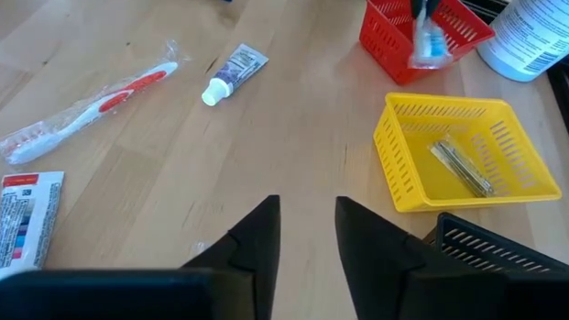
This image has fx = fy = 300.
closer to viewer the spot at (451, 39) vs the red-and-white toothbrush at (87, 112): The red-and-white toothbrush at (87, 112).
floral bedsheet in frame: False.
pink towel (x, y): No pink towel in this image.
the spot at (426, 127) camera distance: 0.325 m.
